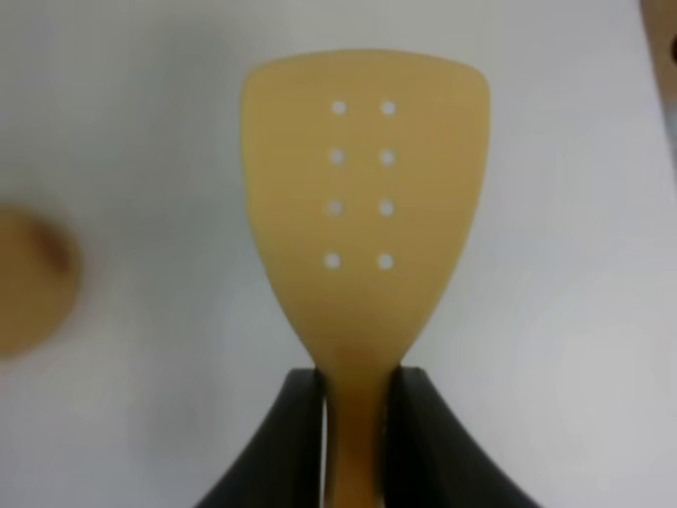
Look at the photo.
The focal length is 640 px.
Question: How far off is the spot at 533,326 from whoever took this picture?
Answer: About 26.3 centimeters.

Question: Estimate the distance from the camera to the egg @ 32,277.
Answer: About 22.7 centimeters.

Question: How much distance separates the camera from the spatula @ 365,202?
Answer: About 11.5 centimeters.

